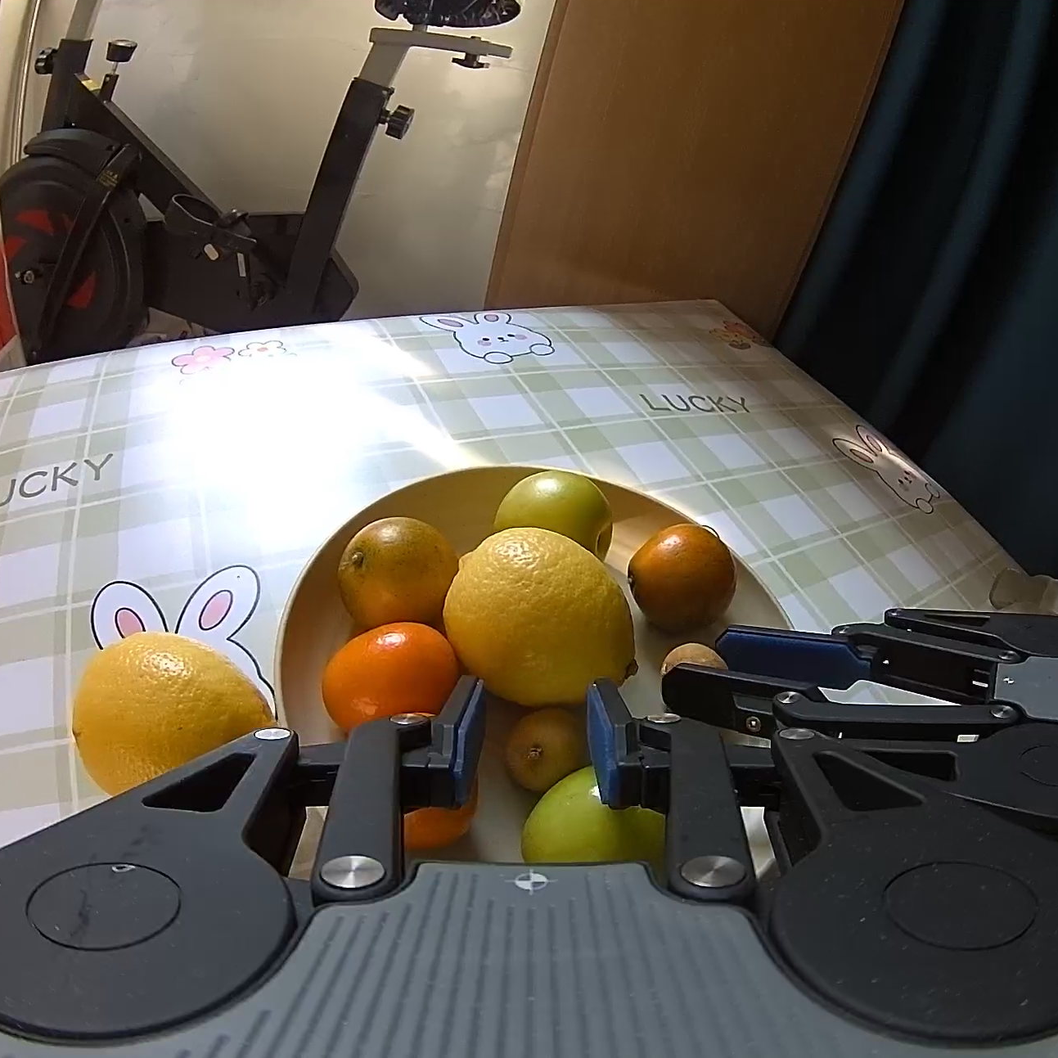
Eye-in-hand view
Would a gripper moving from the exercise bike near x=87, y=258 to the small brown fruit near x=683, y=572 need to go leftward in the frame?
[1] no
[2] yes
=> [1] no
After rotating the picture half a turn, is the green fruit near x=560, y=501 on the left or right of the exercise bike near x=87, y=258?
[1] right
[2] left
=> [2] left
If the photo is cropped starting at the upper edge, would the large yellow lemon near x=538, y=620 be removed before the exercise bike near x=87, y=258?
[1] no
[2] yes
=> [1] no
